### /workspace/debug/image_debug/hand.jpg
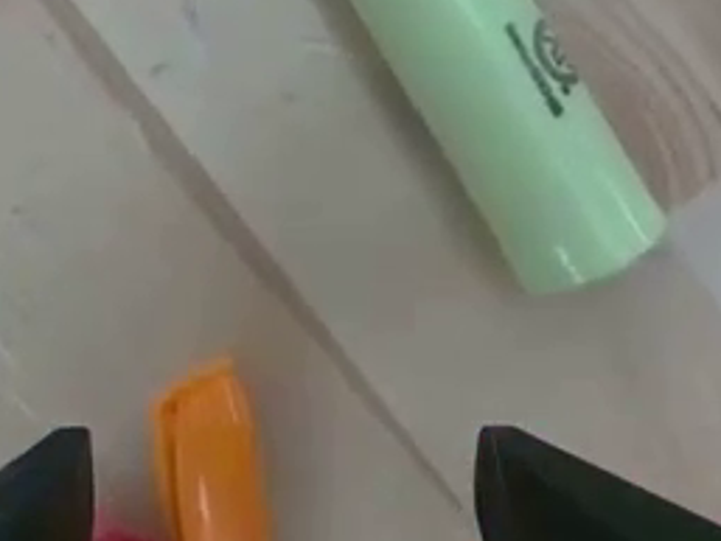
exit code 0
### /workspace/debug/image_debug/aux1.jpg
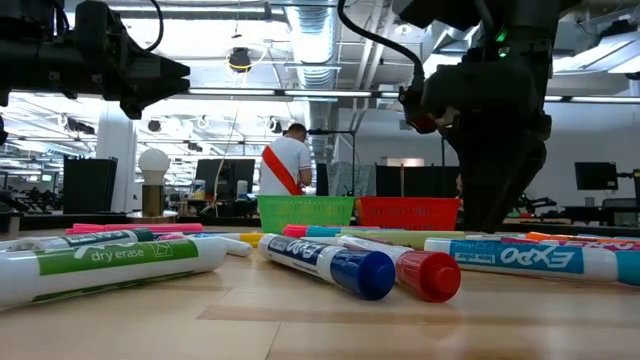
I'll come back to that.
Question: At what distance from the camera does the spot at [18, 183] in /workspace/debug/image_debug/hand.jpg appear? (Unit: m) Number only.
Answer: 0.12

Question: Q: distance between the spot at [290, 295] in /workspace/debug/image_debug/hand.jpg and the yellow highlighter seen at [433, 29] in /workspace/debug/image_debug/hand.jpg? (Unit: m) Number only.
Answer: 0.04

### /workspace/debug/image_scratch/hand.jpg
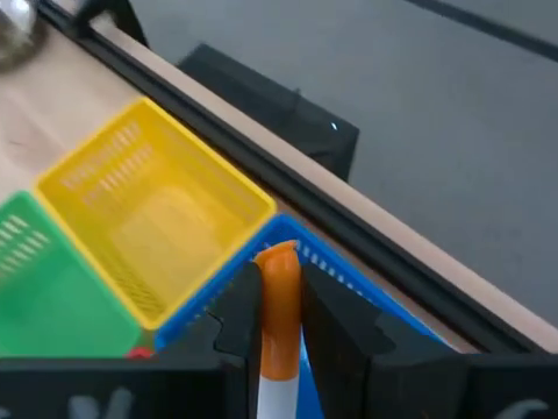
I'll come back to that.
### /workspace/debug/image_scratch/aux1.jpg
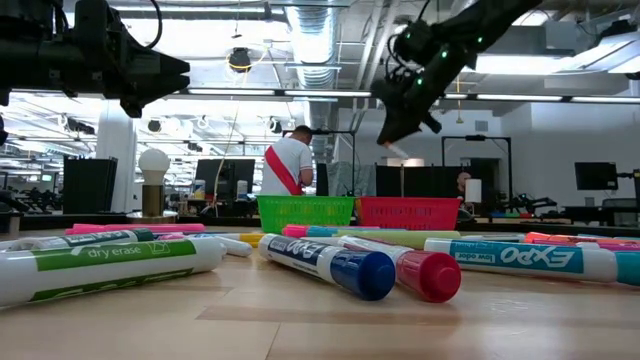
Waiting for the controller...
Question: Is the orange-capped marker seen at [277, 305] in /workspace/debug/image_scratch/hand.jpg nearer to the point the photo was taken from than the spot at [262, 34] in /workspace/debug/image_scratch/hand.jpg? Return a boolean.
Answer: true

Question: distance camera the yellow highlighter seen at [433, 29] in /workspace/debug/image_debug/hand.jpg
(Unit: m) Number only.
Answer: 0.11

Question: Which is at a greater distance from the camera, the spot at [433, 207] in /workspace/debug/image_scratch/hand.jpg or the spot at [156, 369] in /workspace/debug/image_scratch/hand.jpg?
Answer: spot at [433, 207] in /workspace/debug/image_scratch/hand.jpg

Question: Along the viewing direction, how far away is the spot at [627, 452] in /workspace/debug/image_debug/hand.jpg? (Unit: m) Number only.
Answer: 0.13

